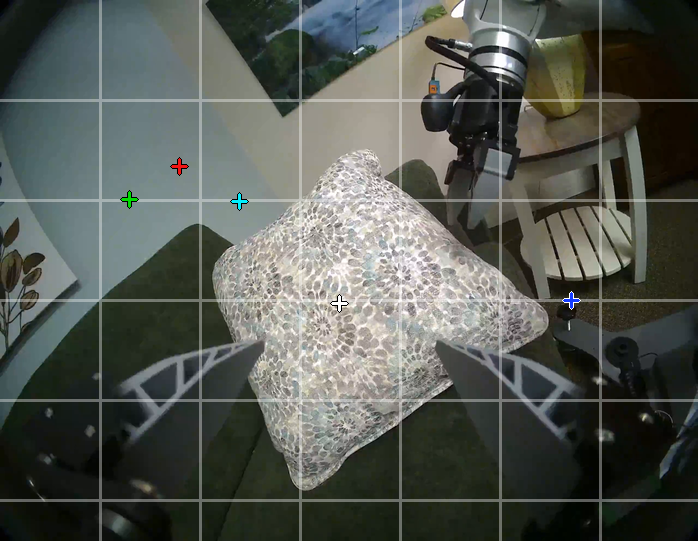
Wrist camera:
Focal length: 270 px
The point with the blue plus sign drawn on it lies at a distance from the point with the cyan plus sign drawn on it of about 158.6 cm.
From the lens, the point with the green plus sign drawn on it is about 87.8 cm away.
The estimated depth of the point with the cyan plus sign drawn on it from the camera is 140.4 cm.
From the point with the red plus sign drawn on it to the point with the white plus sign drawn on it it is 121.2 cm.
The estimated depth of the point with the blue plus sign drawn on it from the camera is 87.2 cm.
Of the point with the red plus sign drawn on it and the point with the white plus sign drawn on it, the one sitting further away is the point with the red plus sign drawn on it.
